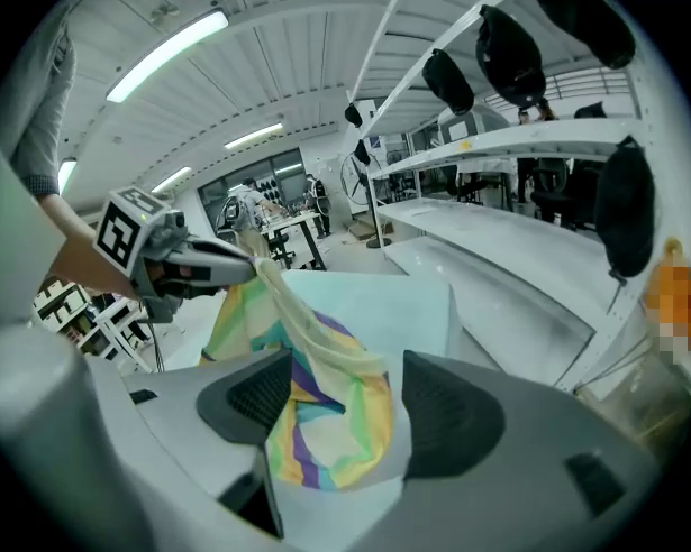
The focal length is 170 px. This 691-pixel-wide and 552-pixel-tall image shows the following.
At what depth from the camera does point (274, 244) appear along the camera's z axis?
268.2cm

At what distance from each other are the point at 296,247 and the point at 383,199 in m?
2.970

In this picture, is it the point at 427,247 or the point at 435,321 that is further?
the point at 427,247

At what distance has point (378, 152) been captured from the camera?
414.4 centimetres

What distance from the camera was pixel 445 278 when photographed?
1.163 meters

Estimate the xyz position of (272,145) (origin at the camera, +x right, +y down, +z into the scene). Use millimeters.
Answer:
(-1968, -3516, 3640)

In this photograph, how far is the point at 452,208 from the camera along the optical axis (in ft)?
3.669

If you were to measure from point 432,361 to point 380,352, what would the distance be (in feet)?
0.729

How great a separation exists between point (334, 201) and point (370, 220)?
1.303 meters

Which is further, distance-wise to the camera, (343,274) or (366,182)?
(366,182)

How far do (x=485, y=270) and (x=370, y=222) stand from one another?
2558 millimetres

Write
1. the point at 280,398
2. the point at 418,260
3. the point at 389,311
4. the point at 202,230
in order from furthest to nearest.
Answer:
the point at 202,230 → the point at 418,260 → the point at 389,311 → the point at 280,398

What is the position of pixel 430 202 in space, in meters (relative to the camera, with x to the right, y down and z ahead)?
(0.810, -0.692, 1.427)

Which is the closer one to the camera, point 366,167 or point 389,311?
point 389,311

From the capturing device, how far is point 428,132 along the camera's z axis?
414.8cm

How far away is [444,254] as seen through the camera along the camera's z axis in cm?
147.7

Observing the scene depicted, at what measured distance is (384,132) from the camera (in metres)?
1.332

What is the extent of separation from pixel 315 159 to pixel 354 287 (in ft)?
15.762

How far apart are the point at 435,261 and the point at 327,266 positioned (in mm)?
1423

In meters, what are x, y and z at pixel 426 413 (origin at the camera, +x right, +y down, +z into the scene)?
(0.039, 0.066, 0.064)

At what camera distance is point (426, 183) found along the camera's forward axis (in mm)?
4733

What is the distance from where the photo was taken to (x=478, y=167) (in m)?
1.393

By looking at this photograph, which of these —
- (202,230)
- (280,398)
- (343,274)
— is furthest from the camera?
(202,230)
